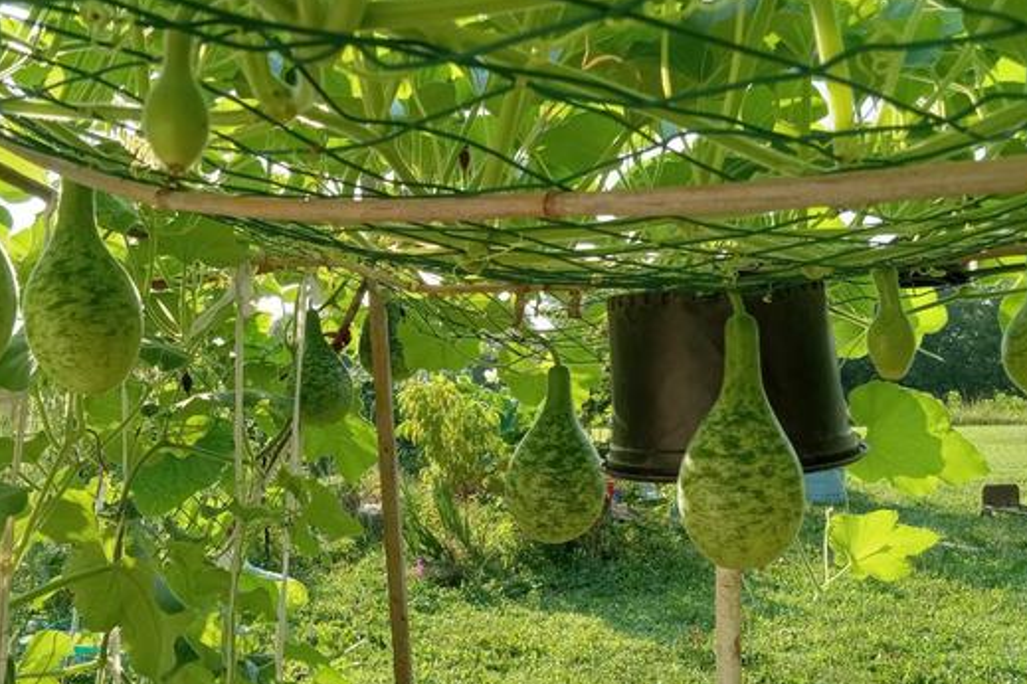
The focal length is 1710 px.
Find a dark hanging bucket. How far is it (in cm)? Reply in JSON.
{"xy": [693, 366], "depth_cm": 216.5}
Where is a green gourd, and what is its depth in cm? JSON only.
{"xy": [741, 465], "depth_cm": 190.7}
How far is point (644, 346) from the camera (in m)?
2.217
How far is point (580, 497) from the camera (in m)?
2.339
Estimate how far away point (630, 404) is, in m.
2.227
